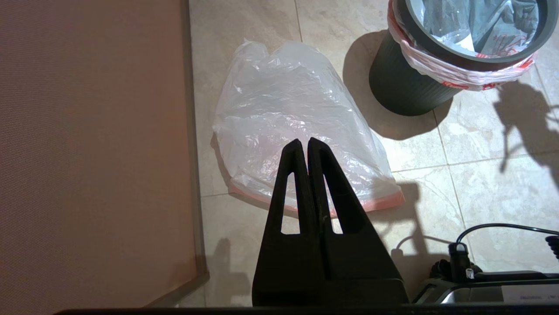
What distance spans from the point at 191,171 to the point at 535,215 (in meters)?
0.801

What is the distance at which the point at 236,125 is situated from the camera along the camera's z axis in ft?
1.815

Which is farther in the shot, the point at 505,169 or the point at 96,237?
the point at 505,169

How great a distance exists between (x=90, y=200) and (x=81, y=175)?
29 millimetres

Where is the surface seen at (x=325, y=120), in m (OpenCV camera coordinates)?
(0.092, -0.081, 0.572)

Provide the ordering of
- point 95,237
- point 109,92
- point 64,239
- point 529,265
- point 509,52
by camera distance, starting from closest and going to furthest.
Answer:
point 64,239 → point 95,237 → point 109,92 → point 509,52 → point 529,265

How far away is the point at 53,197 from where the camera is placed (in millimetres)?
255

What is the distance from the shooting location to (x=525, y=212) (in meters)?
0.665

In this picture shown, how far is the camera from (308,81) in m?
0.549

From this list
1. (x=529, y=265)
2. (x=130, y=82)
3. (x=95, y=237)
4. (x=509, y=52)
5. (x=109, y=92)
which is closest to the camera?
(x=95, y=237)

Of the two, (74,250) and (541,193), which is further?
(541,193)

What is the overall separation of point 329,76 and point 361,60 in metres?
0.237

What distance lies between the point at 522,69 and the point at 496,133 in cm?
31.7

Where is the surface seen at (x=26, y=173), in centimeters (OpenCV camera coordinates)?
(-20.6, 1.0, 23.1)

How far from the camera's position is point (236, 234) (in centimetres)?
65.3

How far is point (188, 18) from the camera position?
770 mm

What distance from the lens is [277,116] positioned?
22.11 inches

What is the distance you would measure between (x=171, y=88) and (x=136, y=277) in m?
0.360

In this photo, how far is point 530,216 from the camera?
66.4 centimetres

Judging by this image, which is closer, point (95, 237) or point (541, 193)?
point (95, 237)

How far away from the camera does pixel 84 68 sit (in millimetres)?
309

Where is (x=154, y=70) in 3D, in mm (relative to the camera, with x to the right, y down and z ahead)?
(-218, -159, 498)

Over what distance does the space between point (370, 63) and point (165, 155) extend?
1.901 ft
